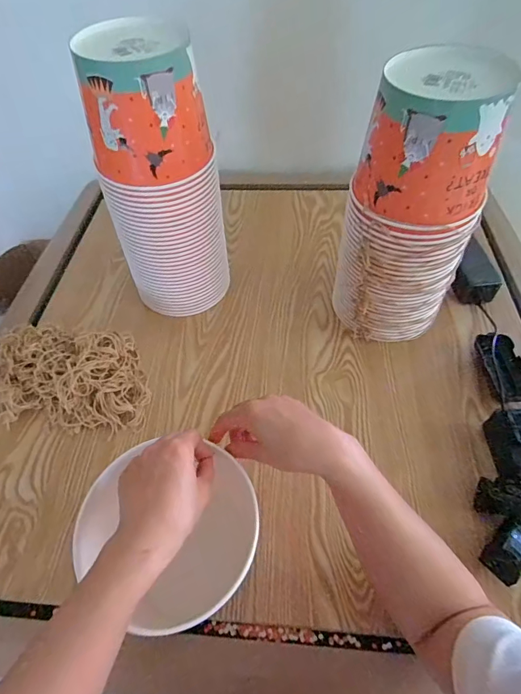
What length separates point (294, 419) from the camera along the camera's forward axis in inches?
14.32

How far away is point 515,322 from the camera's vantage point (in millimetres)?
656

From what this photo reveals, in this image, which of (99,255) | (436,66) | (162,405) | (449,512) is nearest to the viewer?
(436,66)

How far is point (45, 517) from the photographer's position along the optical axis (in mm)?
501

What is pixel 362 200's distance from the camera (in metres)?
0.495

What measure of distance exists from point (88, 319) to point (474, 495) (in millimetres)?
616

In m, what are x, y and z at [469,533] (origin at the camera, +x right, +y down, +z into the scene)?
(0.242, 0.216, 0.485)

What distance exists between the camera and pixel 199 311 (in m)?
0.693

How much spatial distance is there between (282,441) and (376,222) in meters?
0.290

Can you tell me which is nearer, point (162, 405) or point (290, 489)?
point (290, 489)

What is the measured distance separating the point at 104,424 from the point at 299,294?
1.253ft

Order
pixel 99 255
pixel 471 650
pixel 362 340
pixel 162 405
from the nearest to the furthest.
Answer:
pixel 471 650
pixel 162 405
pixel 362 340
pixel 99 255

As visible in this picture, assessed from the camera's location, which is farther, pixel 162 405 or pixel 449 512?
pixel 162 405

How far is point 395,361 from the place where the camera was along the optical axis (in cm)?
62.8

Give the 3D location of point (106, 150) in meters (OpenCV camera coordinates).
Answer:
(-0.183, -0.234, 0.474)

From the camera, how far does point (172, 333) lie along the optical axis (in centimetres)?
67.1

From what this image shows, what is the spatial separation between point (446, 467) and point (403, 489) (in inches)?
2.53

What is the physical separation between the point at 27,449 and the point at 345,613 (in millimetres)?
443

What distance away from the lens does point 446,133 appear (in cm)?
39.8

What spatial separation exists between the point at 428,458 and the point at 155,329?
1.480ft

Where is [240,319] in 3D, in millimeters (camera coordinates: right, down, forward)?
(-33, -46, 684)

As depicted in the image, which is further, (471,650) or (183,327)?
(183,327)

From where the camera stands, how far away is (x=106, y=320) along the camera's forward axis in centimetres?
67.7
